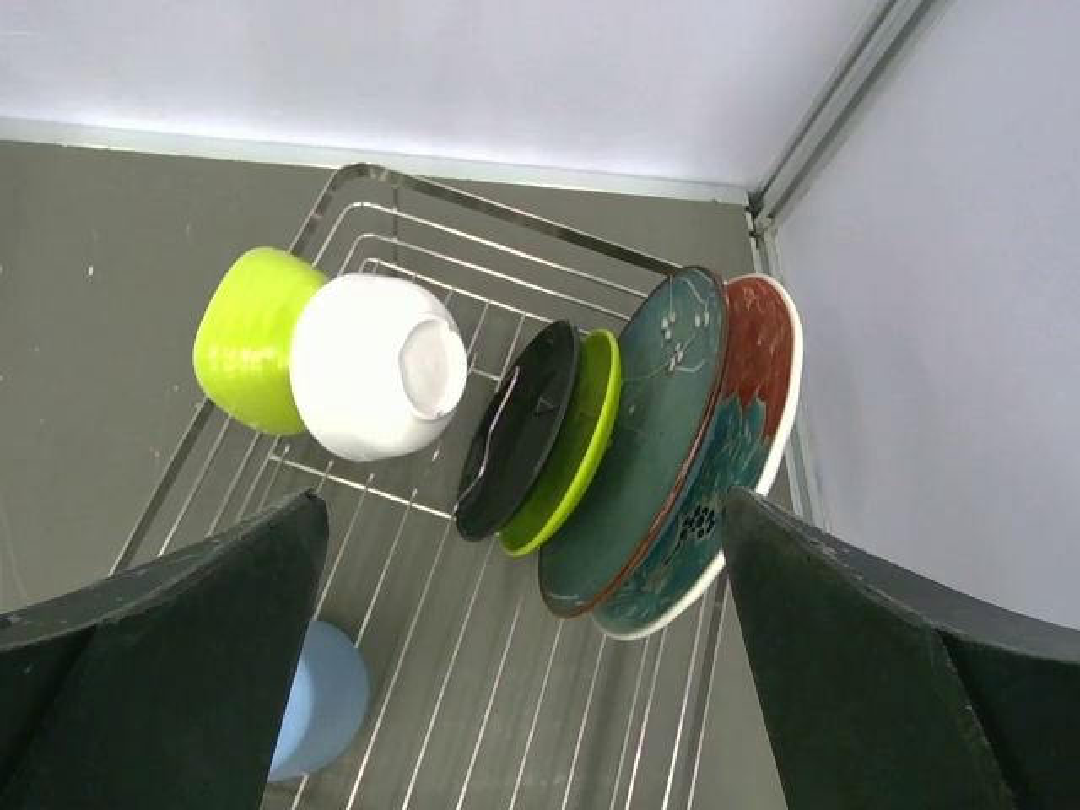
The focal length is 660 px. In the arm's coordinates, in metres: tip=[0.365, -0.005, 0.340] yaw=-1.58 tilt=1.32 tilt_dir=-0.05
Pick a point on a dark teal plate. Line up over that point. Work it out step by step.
Dark teal plate: pixel (672, 341)
Spot straight below the gripper: (461, 645)
Offset right in the image ~ 0.114 m
Offset up in the image ~ 0.163 m
Image right, in the arm's axes = (cos(yaw), sin(yaw)) = (cos(-1.58), sin(-1.58)) = (-0.009, -1.000)
Image up, in the arm's axes = (-sin(yaw), cos(yaw)) = (1.000, -0.009)
Move = offset right * image right + offset up * image up = 0.114 * (-0.009, -1.000) + 0.163 * (1.000, -0.009) = (0.162, -0.115) m
Goal = tip + move = (0.365, -0.005) + (0.162, -0.115) = (0.527, -0.120) m
Distance to move = sqrt(0.162**2 + (-0.115)**2) = 0.199 m
Already lined up (within 0.02 m)? 0.199 >= 0.02, so no
